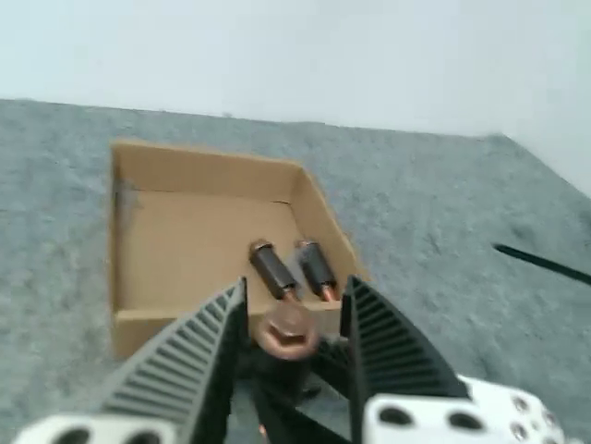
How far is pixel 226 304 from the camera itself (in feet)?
0.388

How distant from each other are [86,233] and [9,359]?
100 millimetres

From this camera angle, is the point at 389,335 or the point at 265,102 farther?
the point at 265,102

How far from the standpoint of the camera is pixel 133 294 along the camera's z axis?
27.4cm

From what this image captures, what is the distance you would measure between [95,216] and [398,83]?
45.5 centimetres

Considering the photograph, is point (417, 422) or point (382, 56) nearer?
point (417, 422)

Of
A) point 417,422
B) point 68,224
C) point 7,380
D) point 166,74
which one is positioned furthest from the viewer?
point 166,74

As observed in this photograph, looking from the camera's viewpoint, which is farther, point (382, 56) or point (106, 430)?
point (382, 56)

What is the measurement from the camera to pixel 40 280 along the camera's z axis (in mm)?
265

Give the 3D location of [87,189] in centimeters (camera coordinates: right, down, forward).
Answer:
(-16.8, -2.9, 33.5)

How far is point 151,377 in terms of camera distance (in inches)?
3.43

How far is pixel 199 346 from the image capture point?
9.8 cm

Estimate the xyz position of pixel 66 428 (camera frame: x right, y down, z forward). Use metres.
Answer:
(-0.039, 0.034, 0.071)

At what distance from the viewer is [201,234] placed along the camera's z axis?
0.328m

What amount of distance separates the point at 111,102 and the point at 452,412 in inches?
18.83

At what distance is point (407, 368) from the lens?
8.5cm

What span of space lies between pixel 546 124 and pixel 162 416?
0.857 m

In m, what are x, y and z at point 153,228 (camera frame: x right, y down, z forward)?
(-0.110, 0.002, 0.321)

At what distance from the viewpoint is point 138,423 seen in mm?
71

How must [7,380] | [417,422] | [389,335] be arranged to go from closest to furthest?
[417,422]
[389,335]
[7,380]

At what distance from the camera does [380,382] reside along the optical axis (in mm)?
81

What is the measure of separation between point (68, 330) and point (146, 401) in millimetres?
199

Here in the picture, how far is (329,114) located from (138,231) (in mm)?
353
